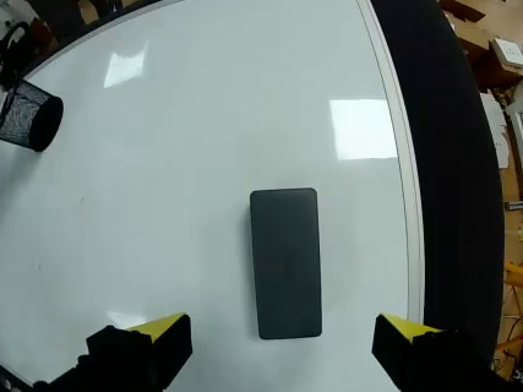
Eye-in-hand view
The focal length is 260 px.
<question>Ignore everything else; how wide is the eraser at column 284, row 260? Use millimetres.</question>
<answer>That'd be about 47 millimetres.</answer>
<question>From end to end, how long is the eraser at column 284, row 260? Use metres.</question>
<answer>About 0.108 metres, I think.</answer>
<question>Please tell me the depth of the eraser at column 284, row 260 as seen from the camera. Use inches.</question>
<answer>Close to 7.0 inches.</answer>
